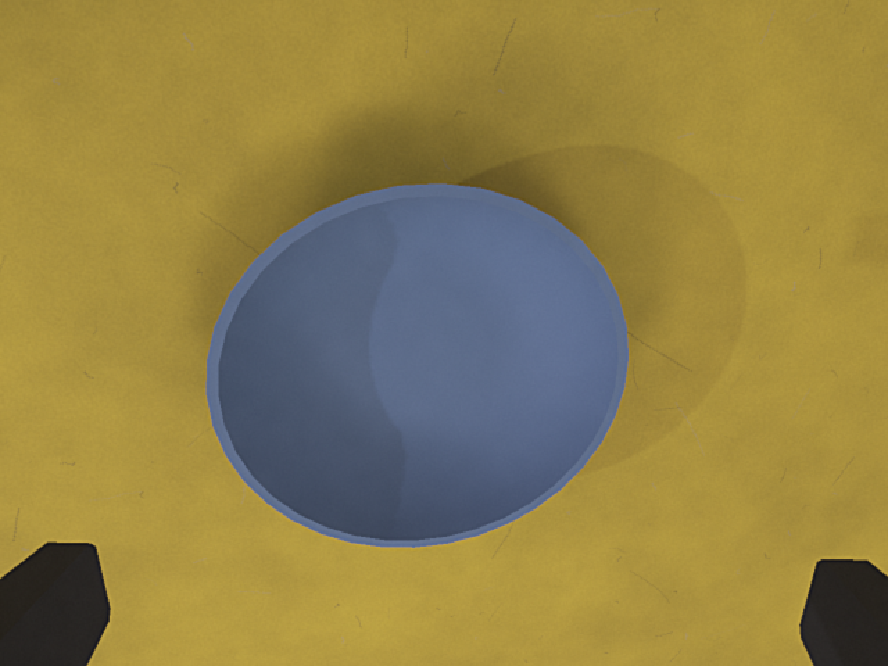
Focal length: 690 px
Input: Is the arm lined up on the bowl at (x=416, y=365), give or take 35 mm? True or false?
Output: true
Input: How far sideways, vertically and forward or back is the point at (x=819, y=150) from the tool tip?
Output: 105 mm right / 44 mm up / 129 mm forward
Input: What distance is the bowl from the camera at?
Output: 211 mm
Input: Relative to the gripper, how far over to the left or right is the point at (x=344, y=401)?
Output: 34 mm left
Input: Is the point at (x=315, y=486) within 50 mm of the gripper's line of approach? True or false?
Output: false
